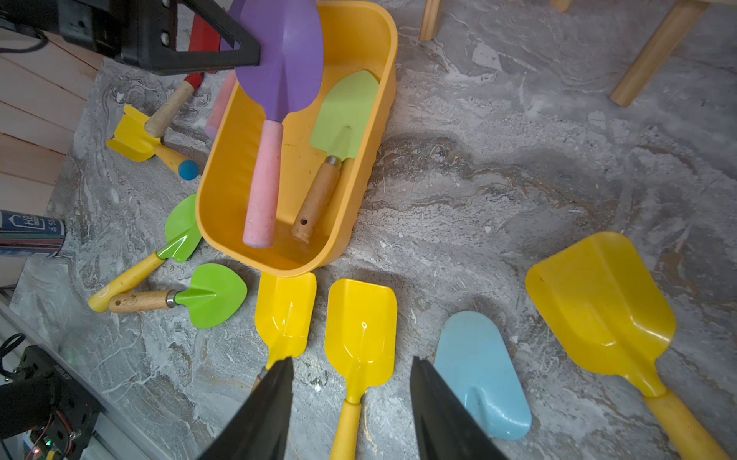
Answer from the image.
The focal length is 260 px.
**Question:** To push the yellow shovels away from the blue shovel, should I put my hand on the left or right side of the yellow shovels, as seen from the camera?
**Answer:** Right

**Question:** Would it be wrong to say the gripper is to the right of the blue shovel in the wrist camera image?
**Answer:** Yes

